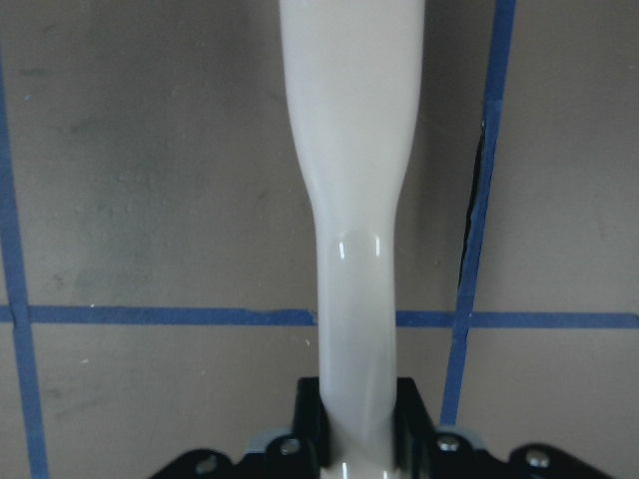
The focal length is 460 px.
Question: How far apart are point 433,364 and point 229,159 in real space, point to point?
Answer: 6.4 inches

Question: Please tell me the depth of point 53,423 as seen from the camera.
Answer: 10.2 inches

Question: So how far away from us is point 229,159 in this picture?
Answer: 9.0 inches

